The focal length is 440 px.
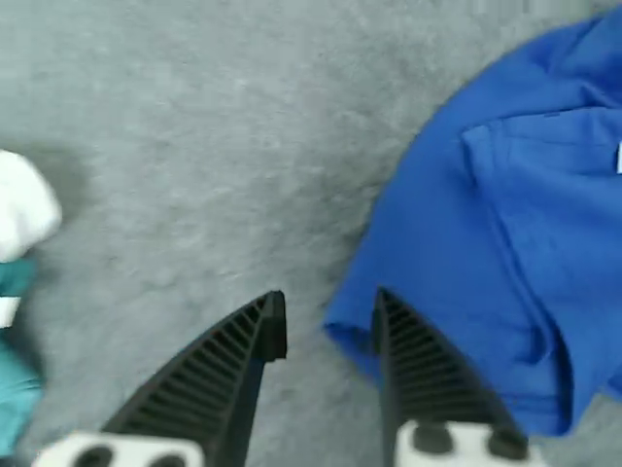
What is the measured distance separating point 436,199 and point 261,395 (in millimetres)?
128

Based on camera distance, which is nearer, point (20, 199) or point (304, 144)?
point (20, 199)

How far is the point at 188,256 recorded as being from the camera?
0.753 ft

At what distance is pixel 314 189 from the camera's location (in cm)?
23.4

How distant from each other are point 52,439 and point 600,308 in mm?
259

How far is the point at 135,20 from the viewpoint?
269 mm

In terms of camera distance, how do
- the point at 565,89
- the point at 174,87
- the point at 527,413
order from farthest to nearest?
the point at 174,87, the point at 565,89, the point at 527,413

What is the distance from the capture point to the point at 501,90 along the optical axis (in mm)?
231

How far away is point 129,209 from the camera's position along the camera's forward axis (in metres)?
0.24

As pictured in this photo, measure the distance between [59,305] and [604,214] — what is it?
0.880 ft

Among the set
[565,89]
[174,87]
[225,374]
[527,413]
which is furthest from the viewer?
[174,87]

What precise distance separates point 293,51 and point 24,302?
20.0 cm

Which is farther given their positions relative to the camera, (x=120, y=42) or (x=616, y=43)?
(x=120, y=42)

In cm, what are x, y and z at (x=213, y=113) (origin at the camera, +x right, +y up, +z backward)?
(-5.5, 6.9, -25.0)

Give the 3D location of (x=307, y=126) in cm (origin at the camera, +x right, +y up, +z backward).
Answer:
(-0.2, 6.0, -24.4)

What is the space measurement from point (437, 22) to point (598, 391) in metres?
0.21

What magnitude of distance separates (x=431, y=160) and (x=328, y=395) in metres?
0.13

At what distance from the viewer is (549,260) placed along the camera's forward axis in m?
0.20

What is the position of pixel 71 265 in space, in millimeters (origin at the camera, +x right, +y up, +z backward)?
(-126, -16, -232)

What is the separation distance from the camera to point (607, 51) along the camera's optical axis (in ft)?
0.72

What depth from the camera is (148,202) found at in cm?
23.9

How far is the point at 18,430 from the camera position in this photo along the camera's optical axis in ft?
0.68

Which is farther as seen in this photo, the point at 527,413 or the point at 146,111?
the point at 146,111
